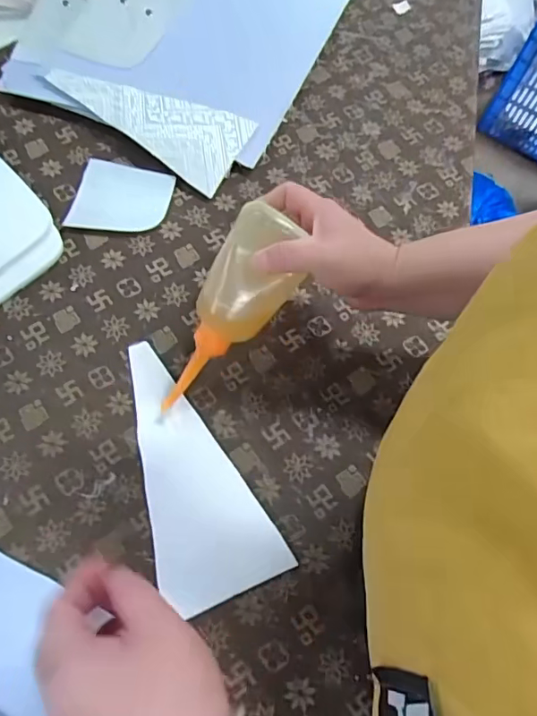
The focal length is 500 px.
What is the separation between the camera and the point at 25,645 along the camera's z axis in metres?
0.365

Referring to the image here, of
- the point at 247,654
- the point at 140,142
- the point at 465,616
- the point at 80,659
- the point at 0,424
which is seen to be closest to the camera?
the point at 465,616

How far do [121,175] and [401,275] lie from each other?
1.074ft

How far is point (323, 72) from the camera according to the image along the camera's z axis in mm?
598

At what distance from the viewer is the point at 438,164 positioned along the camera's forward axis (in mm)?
559

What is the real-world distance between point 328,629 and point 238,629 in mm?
69

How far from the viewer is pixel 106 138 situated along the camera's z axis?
0.542 meters

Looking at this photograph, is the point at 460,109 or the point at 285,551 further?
the point at 460,109

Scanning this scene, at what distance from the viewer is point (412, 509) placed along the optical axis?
191 millimetres

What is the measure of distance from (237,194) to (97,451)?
0.977 feet

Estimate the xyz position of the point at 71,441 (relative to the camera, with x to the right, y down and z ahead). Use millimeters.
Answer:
(-169, 72, 429)

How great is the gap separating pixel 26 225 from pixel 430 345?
400mm

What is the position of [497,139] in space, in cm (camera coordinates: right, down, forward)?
(71.8, -68.7, 157.1)

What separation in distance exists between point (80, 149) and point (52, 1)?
210mm

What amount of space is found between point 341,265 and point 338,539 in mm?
221

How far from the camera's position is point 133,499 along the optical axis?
1.359 ft

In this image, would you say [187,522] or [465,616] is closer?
[465,616]

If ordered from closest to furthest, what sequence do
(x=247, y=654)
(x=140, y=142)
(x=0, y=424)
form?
(x=247, y=654) < (x=0, y=424) < (x=140, y=142)

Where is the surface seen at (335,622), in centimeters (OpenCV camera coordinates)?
(5.2, 20.6, 38.9)

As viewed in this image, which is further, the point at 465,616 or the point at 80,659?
the point at 80,659

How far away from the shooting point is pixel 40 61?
551 mm

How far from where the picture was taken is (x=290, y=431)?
444mm

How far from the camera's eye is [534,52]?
1.330 metres
